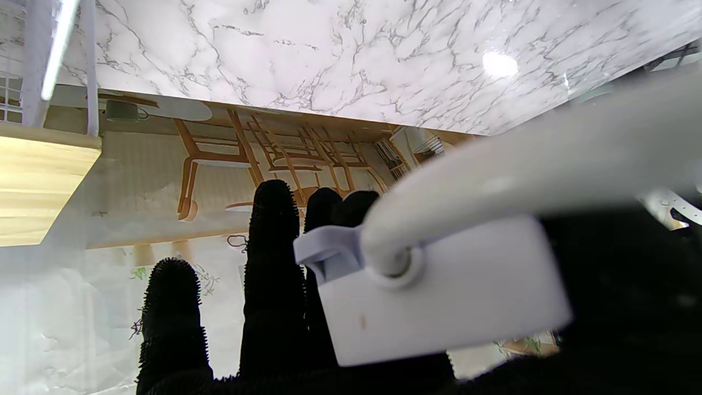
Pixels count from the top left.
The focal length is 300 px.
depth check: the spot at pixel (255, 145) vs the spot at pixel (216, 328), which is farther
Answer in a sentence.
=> For the spot at pixel (255, 145) versus the spot at pixel (216, 328), the deeper object is the spot at pixel (255, 145).
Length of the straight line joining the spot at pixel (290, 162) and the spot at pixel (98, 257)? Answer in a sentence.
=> The segment joining the spot at pixel (290, 162) and the spot at pixel (98, 257) has a length of 44.4 cm.
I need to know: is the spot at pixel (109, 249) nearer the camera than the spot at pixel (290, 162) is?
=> yes
